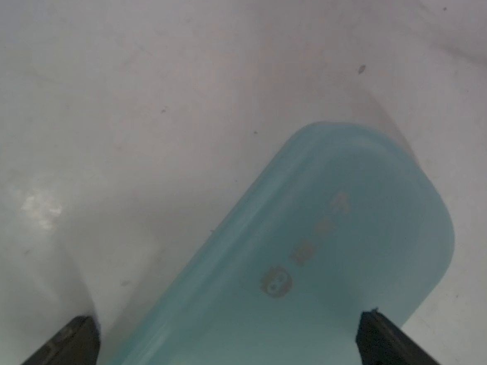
In the eye-in-hand camera, how far vertically is the loose blue case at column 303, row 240 from the gripper's approach line?
=> 1.9 centimetres up
Forward distance along the gripper's axis, fingertips to the loose blue case?
=> approximately 1.8 centimetres
how far sideways is the loose blue case from the tool tip
=> 3.2 centimetres right
